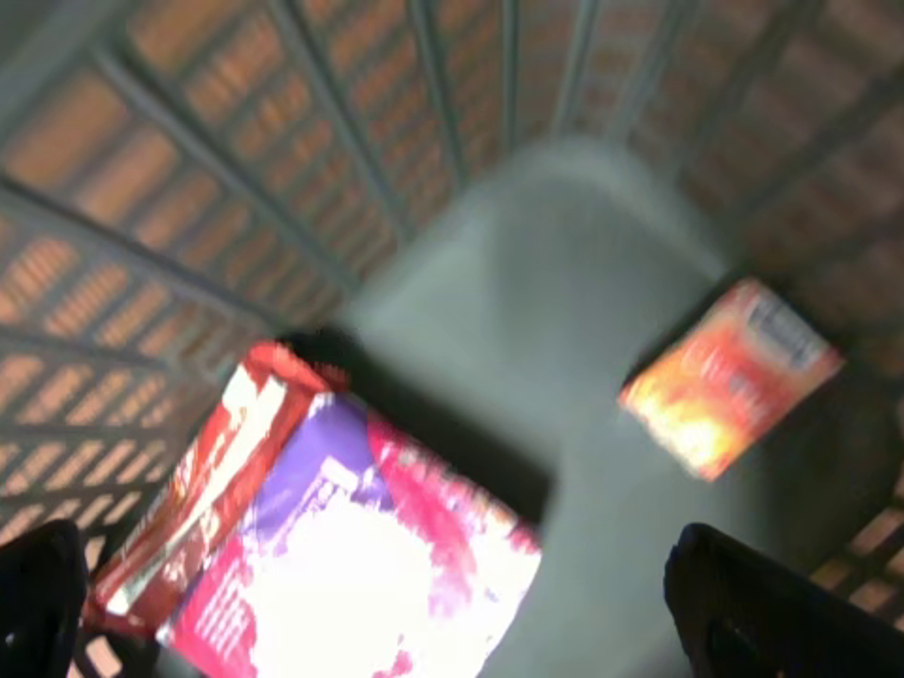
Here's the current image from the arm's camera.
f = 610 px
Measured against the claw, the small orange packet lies right.
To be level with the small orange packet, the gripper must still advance sixteen centimetres.
